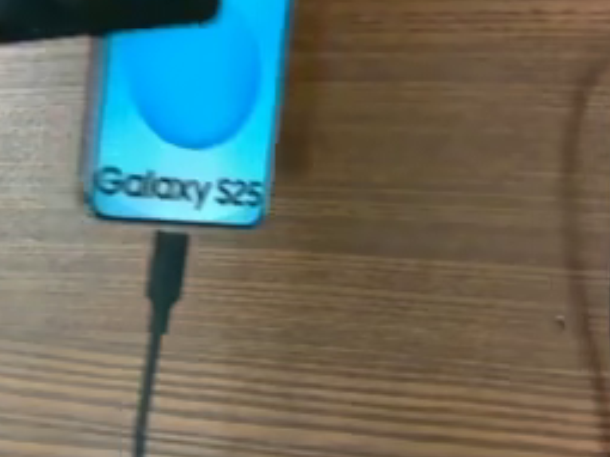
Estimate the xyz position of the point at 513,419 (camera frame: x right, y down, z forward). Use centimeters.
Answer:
(7.4, 7.0, 29.6)

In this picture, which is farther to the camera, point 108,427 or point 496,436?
point 108,427

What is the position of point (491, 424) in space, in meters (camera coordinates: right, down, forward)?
(0.067, 0.072, 0.298)

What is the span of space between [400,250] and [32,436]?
6.89 inches

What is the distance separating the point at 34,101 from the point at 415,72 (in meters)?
0.154

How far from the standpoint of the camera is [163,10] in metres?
0.203

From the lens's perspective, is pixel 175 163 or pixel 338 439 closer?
pixel 175 163

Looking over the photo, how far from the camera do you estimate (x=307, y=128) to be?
0.981ft

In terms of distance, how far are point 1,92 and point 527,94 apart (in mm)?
208

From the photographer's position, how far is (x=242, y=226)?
280 mm

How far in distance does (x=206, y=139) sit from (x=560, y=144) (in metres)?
0.124

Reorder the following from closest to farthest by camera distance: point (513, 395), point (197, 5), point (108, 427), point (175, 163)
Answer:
point (197, 5) → point (175, 163) → point (513, 395) → point (108, 427)

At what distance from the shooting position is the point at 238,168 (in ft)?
0.902

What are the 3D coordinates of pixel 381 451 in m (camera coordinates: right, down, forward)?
(0.028, 0.085, 0.304)

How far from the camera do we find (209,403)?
311 millimetres

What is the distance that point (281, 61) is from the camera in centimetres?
28.1

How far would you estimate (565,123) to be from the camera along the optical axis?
287 mm

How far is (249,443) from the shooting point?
31.0cm

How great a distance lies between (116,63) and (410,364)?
156 mm

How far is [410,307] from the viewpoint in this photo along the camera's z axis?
0.979 ft

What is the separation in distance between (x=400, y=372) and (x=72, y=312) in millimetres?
135

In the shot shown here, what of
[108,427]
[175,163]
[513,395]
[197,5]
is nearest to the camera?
[197,5]

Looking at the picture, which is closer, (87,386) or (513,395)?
(513,395)
